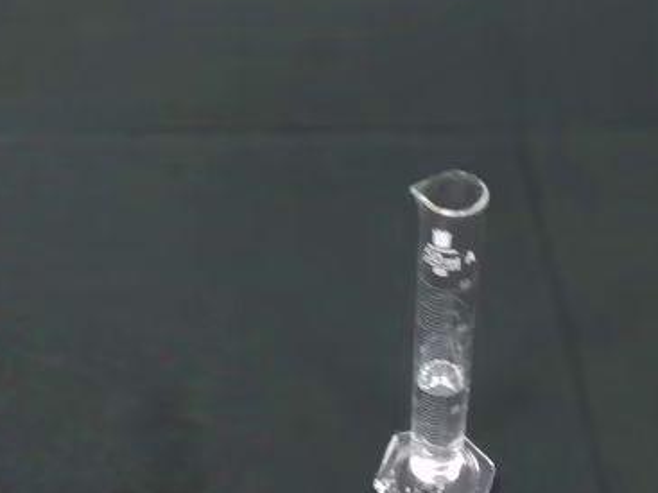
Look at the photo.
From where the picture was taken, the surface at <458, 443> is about 21 inches away.
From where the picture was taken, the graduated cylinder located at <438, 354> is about 19 inches away.
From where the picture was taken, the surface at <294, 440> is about 23 inches away.
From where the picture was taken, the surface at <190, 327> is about 26 inches away.
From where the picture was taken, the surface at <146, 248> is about 28 inches away.
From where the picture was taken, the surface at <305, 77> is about 33 inches away.
